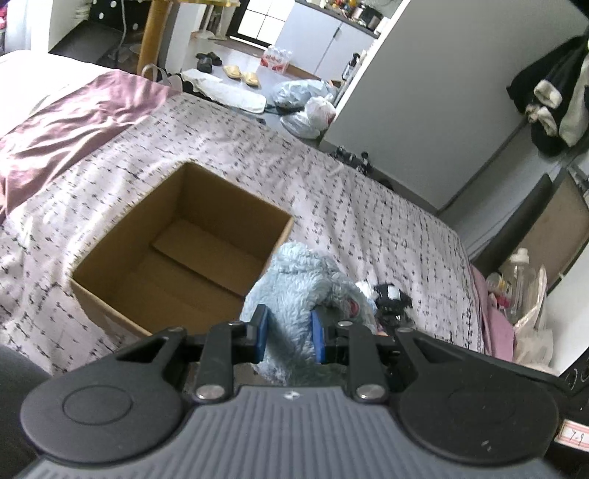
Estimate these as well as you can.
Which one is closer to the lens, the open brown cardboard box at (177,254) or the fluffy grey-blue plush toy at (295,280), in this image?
The fluffy grey-blue plush toy.
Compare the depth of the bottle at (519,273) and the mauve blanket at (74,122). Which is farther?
The bottle.
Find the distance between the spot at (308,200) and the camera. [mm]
486 millimetres.
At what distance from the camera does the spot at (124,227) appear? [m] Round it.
0.22 metres.
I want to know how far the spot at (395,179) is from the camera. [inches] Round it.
61 inches.
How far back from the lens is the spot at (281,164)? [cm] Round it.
52 centimetres.
